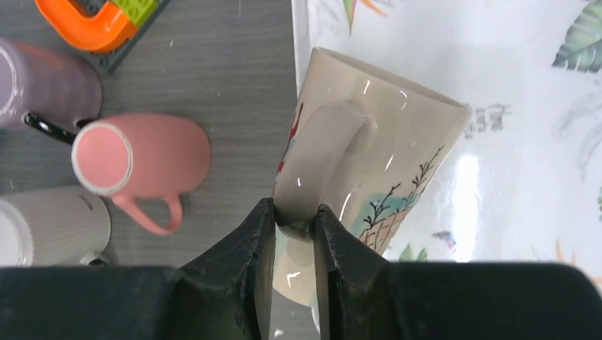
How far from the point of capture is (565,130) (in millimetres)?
277

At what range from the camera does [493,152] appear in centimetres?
28.9

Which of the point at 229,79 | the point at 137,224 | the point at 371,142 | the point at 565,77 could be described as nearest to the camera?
the point at 371,142

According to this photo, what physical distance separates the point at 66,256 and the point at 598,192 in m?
0.482

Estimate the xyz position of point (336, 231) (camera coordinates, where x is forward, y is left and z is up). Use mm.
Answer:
(108, -11, -19)

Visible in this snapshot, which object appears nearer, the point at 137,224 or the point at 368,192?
the point at 368,192

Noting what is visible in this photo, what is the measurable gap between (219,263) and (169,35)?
13.43 inches

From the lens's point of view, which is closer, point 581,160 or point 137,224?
point 581,160

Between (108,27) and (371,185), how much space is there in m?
0.325

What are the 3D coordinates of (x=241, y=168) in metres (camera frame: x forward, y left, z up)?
(0.349, 0.060, 0.002)

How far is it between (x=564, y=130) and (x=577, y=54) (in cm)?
6.1

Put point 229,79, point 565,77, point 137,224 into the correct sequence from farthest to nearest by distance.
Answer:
1. point 137,224
2. point 229,79
3. point 565,77

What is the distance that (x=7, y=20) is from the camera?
0.400m

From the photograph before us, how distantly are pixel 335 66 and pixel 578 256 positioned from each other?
0.277 meters

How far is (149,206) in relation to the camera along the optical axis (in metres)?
0.375

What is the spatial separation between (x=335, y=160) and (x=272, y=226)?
36 millimetres

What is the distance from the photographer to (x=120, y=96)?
0.375 metres

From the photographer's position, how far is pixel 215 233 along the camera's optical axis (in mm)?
360

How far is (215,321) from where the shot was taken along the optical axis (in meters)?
0.054

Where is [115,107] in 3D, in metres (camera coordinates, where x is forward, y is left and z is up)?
(0.377, 0.205, 0.070)

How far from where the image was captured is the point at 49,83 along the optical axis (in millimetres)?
320

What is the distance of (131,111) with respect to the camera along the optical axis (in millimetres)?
372
